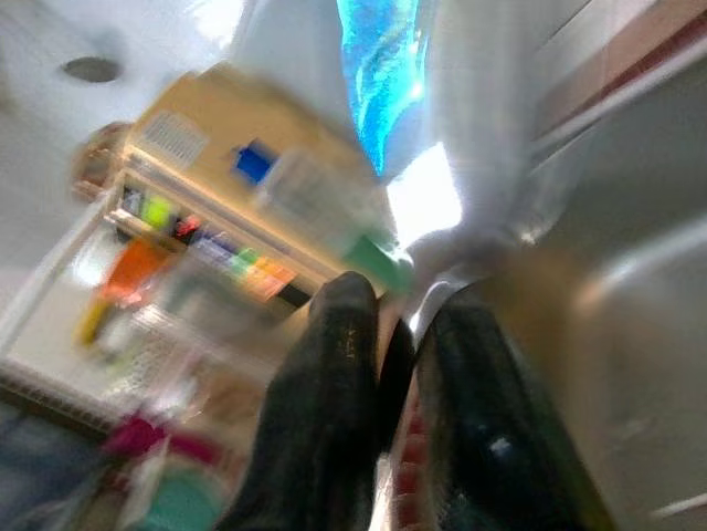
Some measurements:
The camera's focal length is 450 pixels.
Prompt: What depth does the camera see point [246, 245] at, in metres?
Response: 0.412

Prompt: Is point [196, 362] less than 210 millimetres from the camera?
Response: Nope

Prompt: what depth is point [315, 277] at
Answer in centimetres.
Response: 41.5

